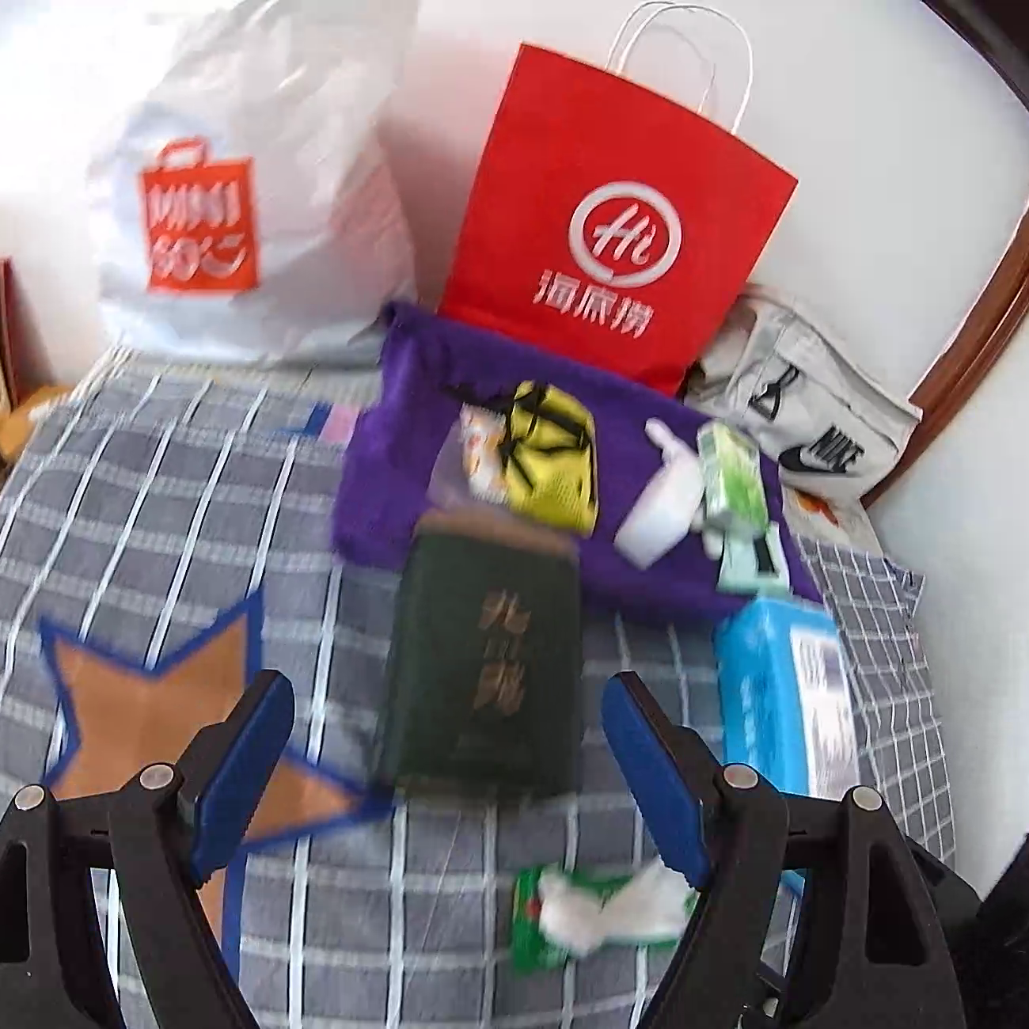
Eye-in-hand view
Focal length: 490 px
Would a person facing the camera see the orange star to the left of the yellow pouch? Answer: No.
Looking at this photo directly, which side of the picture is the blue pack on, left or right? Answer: Right.
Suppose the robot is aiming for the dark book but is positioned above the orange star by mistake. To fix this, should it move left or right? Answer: Right.
